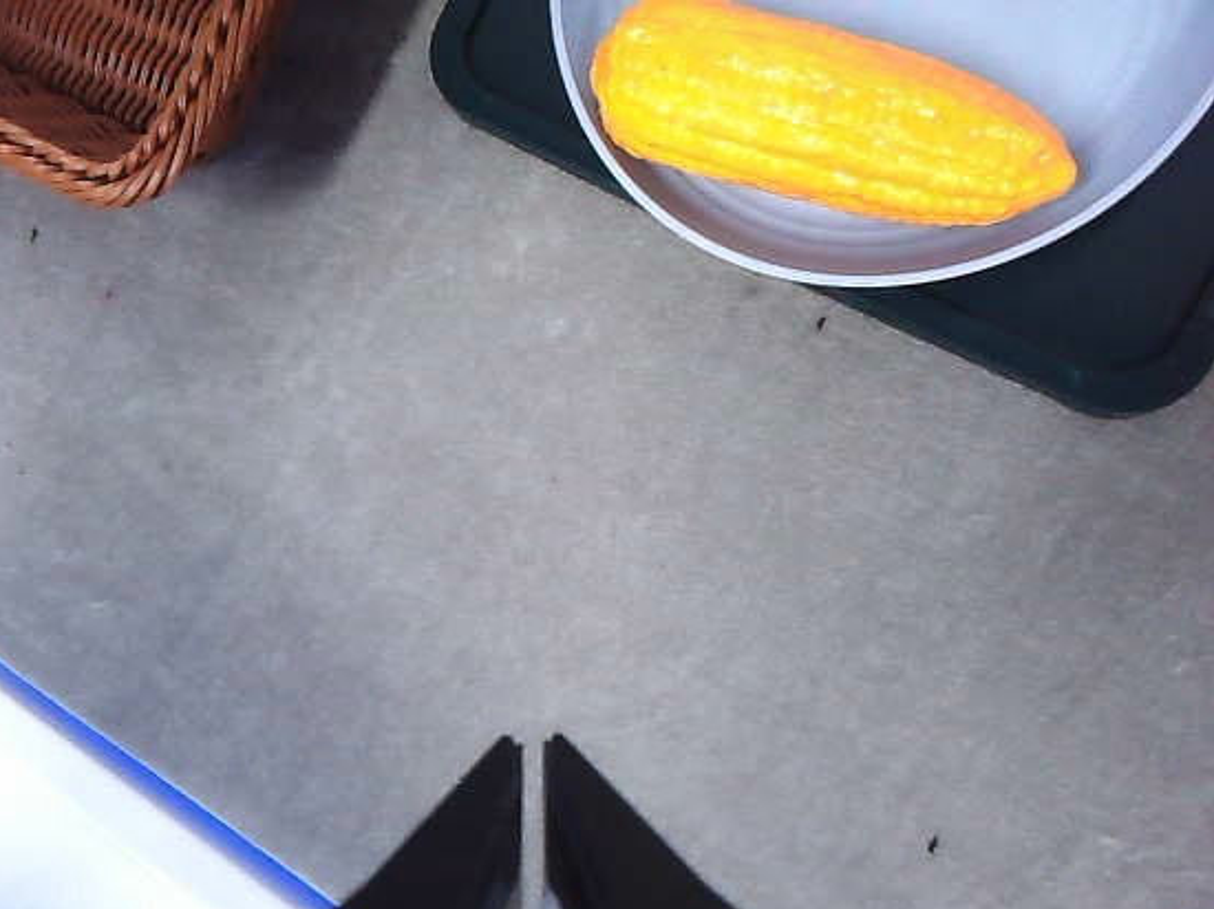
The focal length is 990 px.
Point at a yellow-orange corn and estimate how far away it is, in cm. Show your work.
Pixel: (722, 89)
Endpoints: (597, 58), (1073, 177)
Size in the image = √((1073 − 597)² + (177 − 58)²) = 491 px
Actual size ≈ 13.7 cm
Distance = focal length × actual size ÷ size in the image = 990 × 13.7 ÷ 491 = 27.6 cm
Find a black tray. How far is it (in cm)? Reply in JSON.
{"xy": [1100, 321], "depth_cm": 29.7}
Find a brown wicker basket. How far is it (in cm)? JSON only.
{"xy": [96, 98], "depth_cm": 37.7}
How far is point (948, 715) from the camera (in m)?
0.304
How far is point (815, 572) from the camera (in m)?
0.316
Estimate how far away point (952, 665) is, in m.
0.305
